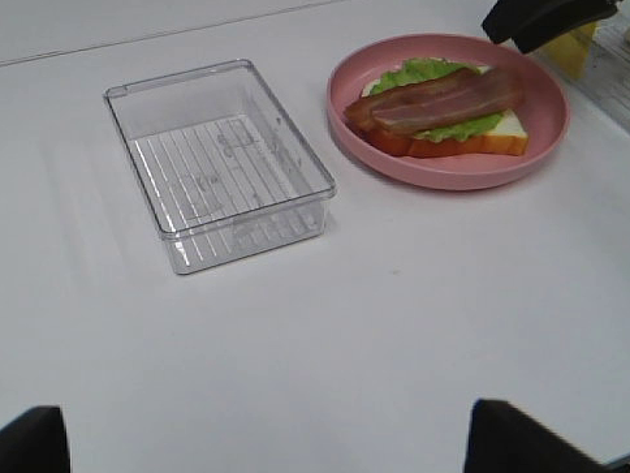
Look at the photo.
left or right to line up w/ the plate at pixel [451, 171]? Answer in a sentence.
With respect to the fingers, the plate at pixel [451, 171] is located on the right.
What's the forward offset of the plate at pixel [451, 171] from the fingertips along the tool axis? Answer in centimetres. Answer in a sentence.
Along the tool axis, the plate at pixel [451, 171] sits beyond the tool tip by 40cm.
